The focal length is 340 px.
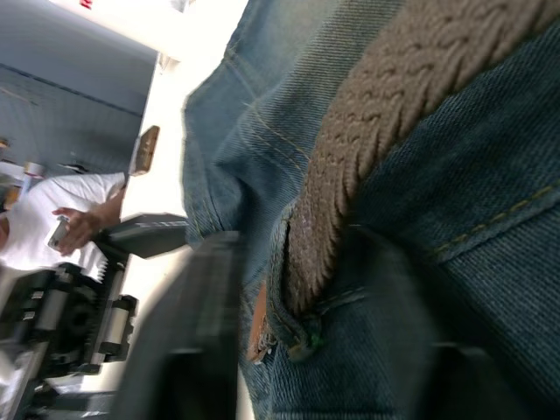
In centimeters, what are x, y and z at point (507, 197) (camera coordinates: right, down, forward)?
(5.0, -0.2, 7.4)

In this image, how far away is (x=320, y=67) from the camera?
4.62 inches

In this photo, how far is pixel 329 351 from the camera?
0.095m

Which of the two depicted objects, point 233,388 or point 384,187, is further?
point 384,187

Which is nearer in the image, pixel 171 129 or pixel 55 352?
pixel 55 352

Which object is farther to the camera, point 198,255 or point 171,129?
point 171,129

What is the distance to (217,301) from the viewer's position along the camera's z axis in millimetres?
67

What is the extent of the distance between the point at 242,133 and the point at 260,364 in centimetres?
9.0

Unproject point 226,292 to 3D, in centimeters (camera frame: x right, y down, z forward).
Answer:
(-1.1, 1.7, 6.9)

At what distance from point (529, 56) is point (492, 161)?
0.071 ft

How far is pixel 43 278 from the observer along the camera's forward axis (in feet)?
0.579

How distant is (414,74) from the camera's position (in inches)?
2.43

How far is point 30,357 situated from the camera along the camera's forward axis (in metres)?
0.164

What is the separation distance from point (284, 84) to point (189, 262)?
8.2 cm

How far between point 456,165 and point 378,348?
49mm

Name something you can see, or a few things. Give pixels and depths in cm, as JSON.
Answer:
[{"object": "belt", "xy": [385, 113], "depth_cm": 6.6}]

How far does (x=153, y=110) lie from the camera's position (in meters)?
0.599

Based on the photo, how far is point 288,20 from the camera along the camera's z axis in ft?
0.589
